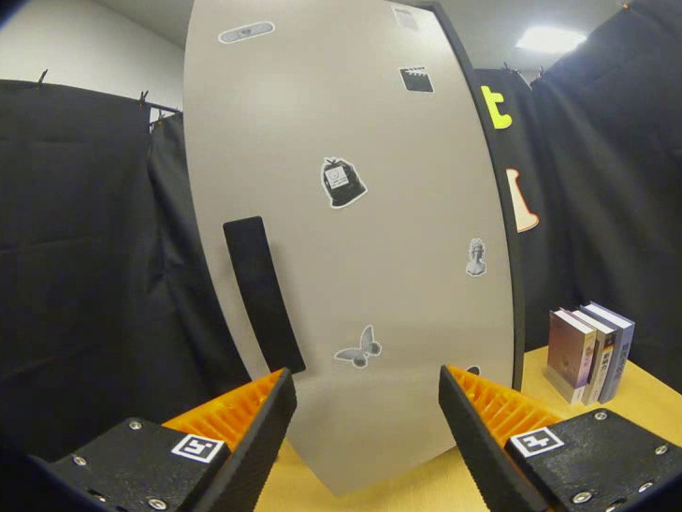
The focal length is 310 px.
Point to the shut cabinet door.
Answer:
[361,222]

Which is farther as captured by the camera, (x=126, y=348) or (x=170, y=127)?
(x=170, y=127)

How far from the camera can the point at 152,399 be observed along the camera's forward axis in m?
0.746

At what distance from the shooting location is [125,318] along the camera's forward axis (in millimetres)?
772

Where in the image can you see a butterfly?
(361, 352)

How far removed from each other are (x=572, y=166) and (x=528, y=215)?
0.319 meters

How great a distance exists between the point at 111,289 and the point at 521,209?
58.71 inches

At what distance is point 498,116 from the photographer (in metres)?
1.067

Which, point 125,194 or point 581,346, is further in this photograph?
point 125,194

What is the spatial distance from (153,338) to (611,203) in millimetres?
1659

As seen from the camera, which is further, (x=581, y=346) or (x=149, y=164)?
(x=149, y=164)

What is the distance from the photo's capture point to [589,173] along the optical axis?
0.841 metres

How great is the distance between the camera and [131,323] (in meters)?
0.786

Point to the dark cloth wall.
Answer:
(679, 203)

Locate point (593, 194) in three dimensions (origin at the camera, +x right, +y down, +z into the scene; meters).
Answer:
(0.944, -0.259, 0.843)

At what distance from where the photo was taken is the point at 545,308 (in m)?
1.004

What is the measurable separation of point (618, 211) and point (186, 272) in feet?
4.998

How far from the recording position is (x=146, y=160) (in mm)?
965

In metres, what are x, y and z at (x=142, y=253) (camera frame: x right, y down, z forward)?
(-0.679, -0.003, 0.890)

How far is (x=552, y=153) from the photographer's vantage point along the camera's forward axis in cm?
101.2
